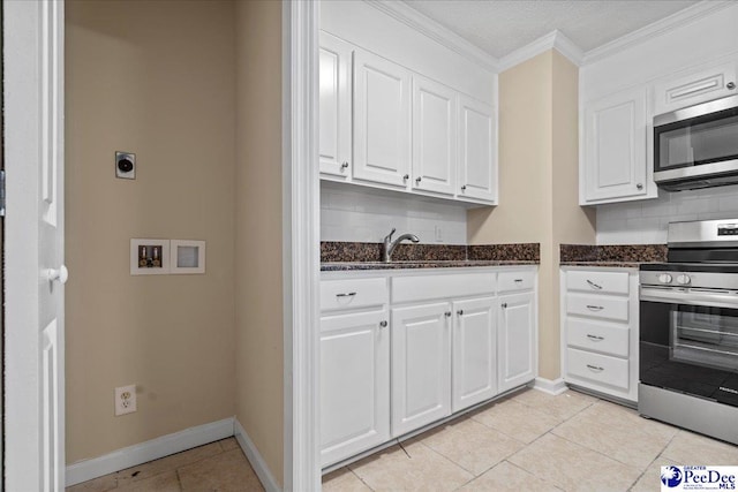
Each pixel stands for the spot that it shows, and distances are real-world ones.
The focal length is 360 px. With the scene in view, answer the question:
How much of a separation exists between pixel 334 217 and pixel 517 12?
174 centimetres

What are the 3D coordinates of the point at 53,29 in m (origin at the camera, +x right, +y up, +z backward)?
(-0.68, 0.47, -0.78)

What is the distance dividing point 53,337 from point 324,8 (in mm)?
1920

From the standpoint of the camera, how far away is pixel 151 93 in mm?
1688

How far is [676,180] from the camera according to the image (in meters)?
2.23

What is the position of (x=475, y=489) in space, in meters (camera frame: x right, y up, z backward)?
(0.44, -0.99, -1.47)

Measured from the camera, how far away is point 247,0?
67.7 inches

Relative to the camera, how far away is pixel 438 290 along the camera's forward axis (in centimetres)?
191

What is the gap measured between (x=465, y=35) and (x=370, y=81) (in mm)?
937

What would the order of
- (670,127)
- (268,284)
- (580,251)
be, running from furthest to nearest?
1. (580,251)
2. (670,127)
3. (268,284)

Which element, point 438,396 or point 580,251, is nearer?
point 438,396

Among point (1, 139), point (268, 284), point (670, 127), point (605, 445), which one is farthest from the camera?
point (670, 127)

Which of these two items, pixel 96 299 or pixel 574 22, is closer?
pixel 96 299

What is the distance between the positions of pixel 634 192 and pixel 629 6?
1169mm

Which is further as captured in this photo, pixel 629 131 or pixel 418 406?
pixel 629 131

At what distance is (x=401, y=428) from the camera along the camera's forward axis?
1.72 meters

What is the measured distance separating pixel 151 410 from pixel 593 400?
2576 mm

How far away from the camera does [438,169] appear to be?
248 centimetres

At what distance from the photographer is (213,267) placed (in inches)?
72.7

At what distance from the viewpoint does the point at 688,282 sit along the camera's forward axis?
76.9 inches

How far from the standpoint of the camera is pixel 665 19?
7.63 ft

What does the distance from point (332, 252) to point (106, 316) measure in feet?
3.89

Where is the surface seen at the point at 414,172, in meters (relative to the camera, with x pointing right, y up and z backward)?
(0.30, 0.48, -2.35)
